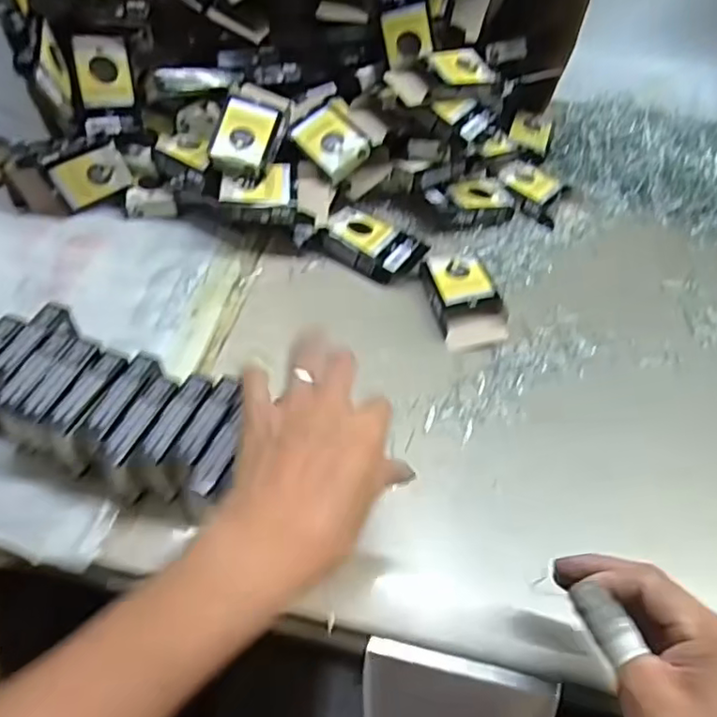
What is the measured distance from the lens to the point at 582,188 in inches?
27.04

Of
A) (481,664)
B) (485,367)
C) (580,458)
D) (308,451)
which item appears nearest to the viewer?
(308,451)

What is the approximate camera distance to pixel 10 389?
1.319ft

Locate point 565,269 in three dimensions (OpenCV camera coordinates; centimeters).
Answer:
(20.6, -8.8, 60.0)

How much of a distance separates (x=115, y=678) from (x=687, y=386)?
480mm

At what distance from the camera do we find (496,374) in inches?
19.99

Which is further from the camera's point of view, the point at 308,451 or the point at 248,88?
the point at 248,88

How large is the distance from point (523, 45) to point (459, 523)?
1.824 ft

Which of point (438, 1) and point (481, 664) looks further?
point (438, 1)

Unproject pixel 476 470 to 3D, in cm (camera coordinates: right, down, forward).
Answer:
(8.8, 8.4, 44.9)

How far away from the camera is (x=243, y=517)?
0.27 metres

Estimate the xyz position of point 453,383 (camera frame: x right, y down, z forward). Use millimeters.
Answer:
(79, 21, 503)

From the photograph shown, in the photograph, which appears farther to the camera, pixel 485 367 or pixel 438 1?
pixel 438 1

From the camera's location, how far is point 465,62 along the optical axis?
1.967 ft

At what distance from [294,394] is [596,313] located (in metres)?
0.36

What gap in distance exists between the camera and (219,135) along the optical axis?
0.55m

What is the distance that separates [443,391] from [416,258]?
14.5 cm

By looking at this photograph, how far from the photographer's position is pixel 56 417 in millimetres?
389

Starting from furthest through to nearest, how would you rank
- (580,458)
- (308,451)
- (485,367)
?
1. (485,367)
2. (580,458)
3. (308,451)

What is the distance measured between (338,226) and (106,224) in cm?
23.4

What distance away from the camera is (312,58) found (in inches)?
26.46

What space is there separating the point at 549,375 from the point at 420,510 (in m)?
0.17

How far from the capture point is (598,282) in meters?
0.59
